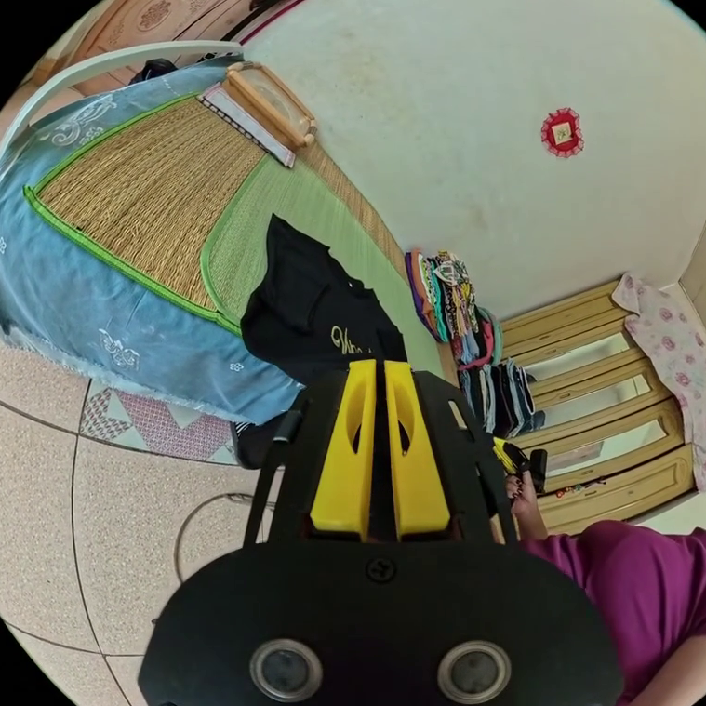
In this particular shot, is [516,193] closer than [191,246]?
No

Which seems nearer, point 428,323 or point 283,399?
point 283,399

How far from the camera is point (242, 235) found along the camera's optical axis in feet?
1.990

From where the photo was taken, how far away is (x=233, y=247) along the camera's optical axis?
566 millimetres

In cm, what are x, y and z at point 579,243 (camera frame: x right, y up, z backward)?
(210.0, 110.3, -175.8)

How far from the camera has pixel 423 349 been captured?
1.616 meters

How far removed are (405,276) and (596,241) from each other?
6.696 feet

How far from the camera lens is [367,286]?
3.888ft

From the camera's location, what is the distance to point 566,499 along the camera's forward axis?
167.0 cm

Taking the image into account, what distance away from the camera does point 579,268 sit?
2.027 metres

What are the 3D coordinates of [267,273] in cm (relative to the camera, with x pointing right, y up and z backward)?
(-21.3, 19.7, -61.7)

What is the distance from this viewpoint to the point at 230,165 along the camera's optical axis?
0.637 m

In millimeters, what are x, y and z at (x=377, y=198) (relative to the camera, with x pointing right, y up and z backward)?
(141, 1052, -1614)

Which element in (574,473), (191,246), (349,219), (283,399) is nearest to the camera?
(191,246)

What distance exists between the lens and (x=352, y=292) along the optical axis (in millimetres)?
933

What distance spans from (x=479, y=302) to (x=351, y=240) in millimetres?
1961

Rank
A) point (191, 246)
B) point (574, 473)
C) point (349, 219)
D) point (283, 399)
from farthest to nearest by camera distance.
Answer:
point (574, 473)
point (349, 219)
point (283, 399)
point (191, 246)

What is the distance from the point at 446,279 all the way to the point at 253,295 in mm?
1474

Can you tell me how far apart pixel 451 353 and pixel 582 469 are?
1762 millimetres

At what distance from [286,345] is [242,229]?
0.336m

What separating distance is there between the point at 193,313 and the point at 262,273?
23.7 centimetres

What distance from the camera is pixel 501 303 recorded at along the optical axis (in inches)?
102.37

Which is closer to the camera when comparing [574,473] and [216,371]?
[216,371]
